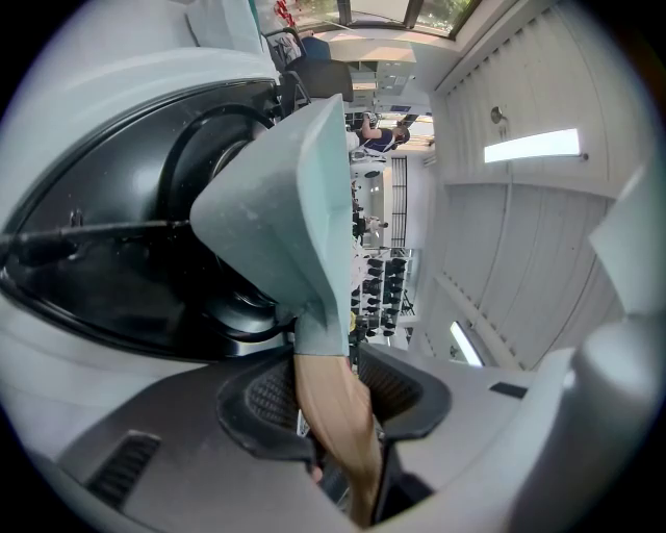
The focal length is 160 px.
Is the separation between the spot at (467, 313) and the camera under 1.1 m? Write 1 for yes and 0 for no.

0

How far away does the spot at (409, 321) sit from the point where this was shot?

I'd estimate 3.83 m.

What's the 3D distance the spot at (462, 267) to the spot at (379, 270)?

Roughly 1.60 m in a straight line.

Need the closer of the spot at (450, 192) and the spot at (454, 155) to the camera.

I'd say the spot at (454, 155).

